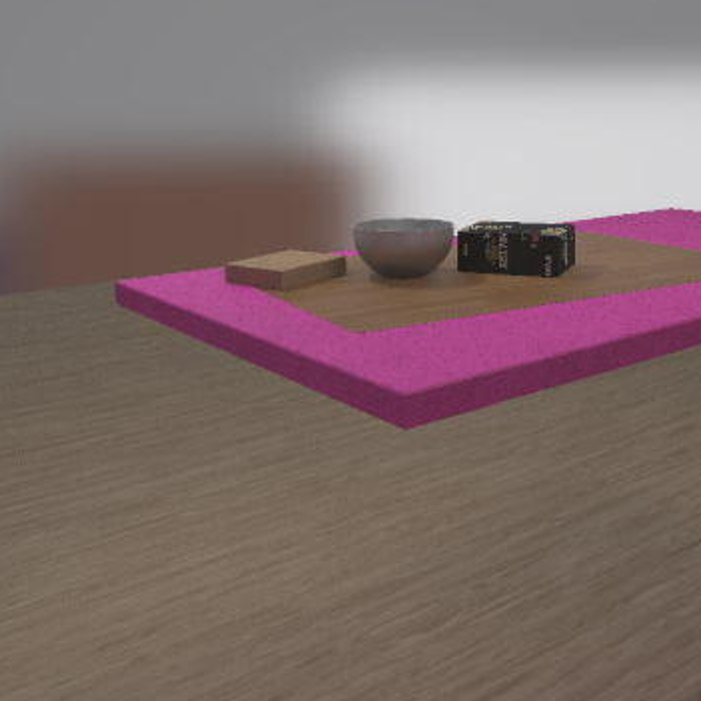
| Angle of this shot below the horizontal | 15° |
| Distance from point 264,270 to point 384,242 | 14.3 cm |
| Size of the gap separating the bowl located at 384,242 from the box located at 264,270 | 1.8 cm |
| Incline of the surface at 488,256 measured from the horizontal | 90° |
